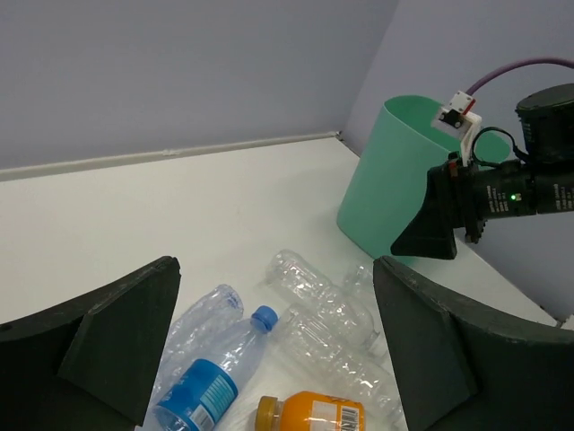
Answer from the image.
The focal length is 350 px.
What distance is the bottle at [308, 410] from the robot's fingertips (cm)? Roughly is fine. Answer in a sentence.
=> The distance from the fingertips to the bottle at [308, 410] is 30cm.
